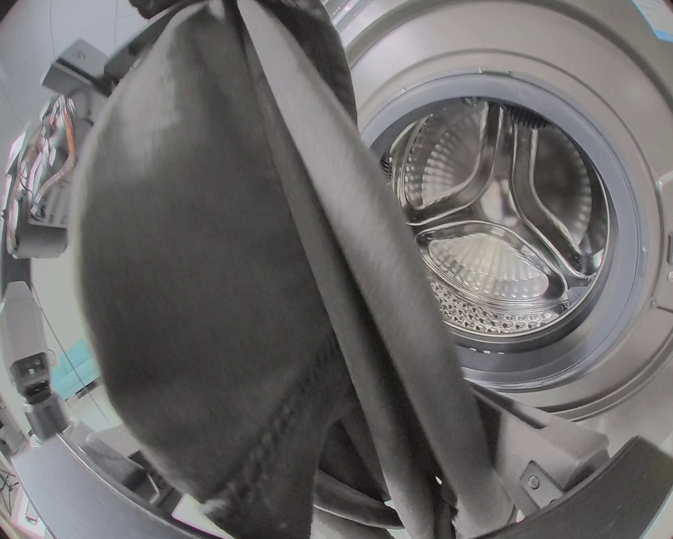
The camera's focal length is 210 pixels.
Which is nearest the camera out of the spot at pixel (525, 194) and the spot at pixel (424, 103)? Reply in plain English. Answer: Looking at the spot at pixel (525, 194) and the spot at pixel (424, 103), the camera sits closer to the spot at pixel (424, 103).
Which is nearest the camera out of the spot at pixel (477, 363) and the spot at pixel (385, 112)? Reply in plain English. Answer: Looking at the spot at pixel (477, 363) and the spot at pixel (385, 112), the camera sits closer to the spot at pixel (385, 112).
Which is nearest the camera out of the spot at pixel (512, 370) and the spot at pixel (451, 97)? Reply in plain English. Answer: Looking at the spot at pixel (512, 370) and the spot at pixel (451, 97), the camera sits closer to the spot at pixel (451, 97).
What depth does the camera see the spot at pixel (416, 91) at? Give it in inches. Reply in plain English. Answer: Measured from the camera, the spot at pixel (416, 91) is 5.2 in away.
